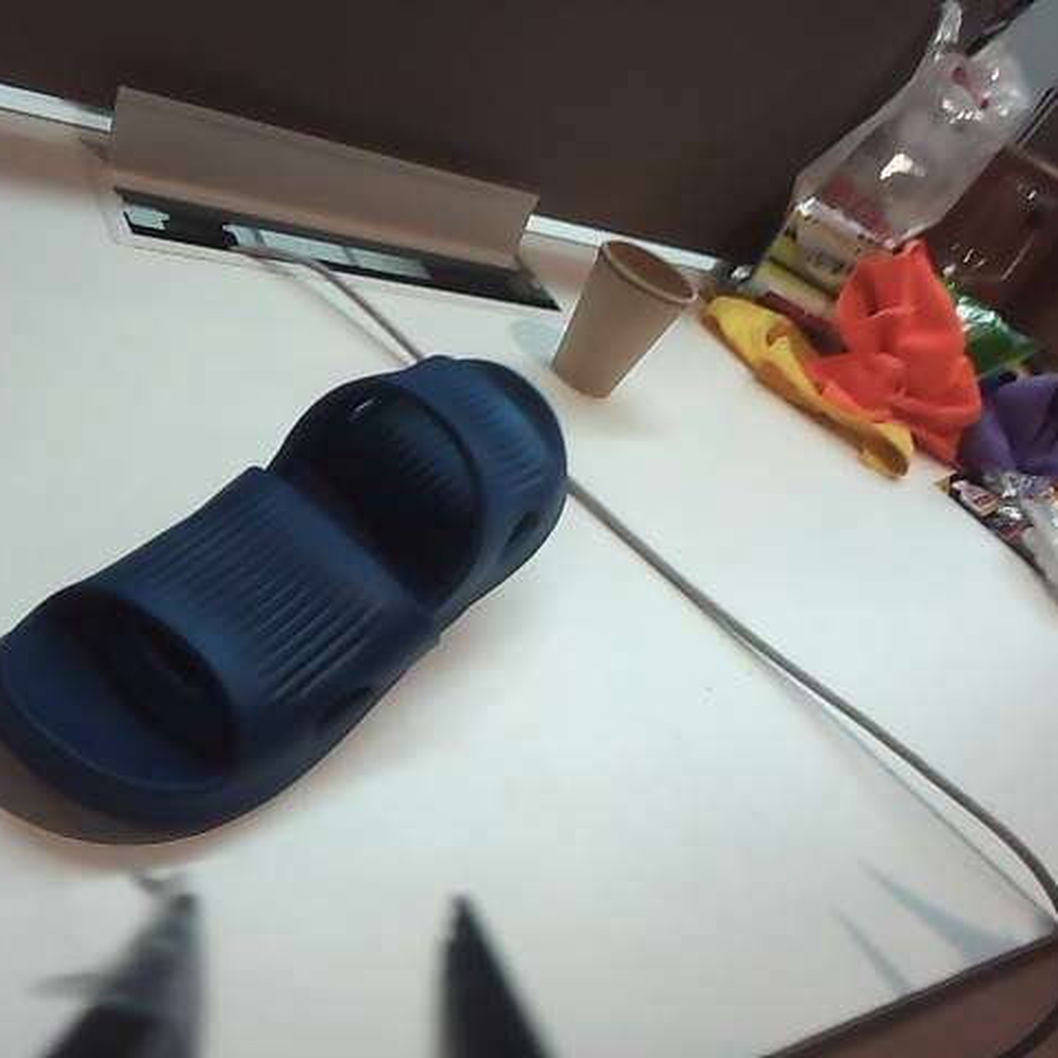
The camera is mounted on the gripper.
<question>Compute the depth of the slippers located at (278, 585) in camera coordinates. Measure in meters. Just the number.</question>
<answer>0.388</answer>
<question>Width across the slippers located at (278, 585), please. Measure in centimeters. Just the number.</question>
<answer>10.9</answer>
